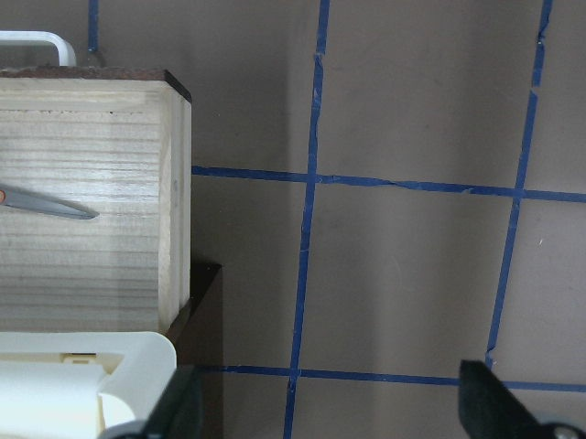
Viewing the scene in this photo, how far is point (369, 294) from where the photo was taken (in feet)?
1.663

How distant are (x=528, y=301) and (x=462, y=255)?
10.1 cm

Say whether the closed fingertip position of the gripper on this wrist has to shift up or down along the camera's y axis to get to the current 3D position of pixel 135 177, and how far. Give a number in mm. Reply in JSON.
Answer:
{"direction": "up", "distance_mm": 93}

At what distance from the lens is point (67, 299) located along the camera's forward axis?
14.71 inches

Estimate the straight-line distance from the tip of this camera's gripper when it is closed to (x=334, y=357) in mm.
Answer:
378

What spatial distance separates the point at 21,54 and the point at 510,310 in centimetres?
62.7

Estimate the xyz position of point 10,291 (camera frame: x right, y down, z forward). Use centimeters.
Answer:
(-25.0, 6.3, 37.2)

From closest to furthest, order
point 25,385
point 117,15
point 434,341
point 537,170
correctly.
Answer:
1. point 25,385
2. point 117,15
3. point 537,170
4. point 434,341

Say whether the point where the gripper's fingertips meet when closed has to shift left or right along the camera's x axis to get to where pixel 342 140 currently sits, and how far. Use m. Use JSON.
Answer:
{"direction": "right", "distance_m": 0.042}

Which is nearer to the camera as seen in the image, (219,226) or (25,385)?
(25,385)

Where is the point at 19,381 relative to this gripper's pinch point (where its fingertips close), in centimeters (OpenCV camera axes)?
(-16.2, 3.1, 7.1)

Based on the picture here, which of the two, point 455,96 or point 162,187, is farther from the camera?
point 455,96

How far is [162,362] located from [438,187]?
353mm

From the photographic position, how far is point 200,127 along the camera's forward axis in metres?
0.471

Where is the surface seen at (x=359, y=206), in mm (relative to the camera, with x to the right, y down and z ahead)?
(74, -15, 488)

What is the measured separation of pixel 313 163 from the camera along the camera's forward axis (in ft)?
1.572

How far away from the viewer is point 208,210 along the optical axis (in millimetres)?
487

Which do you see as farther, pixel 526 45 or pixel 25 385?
pixel 526 45

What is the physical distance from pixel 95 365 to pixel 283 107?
1.057ft

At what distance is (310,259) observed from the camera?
498 millimetres

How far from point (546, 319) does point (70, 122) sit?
0.558 m

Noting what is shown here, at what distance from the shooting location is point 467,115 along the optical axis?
0.472 metres

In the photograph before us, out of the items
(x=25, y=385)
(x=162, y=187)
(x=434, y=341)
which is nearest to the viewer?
(x=25, y=385)

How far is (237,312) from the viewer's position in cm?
50.9

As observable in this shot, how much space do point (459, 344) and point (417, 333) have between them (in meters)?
0.054

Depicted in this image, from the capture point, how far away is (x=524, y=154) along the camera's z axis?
48.0 centimetres

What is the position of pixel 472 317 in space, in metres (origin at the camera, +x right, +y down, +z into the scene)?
(0.214, 0.119, 0.513)
